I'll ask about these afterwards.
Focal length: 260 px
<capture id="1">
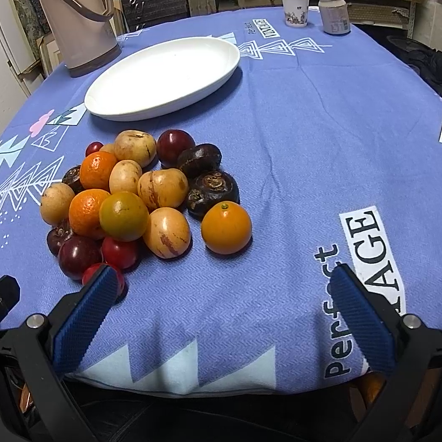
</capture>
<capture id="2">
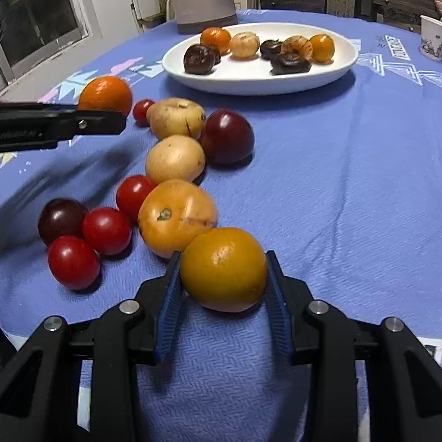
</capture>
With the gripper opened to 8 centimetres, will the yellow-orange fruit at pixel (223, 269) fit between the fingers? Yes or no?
yes
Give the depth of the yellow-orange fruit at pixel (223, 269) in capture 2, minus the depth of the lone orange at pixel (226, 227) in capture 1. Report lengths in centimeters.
-8.1 centimetres
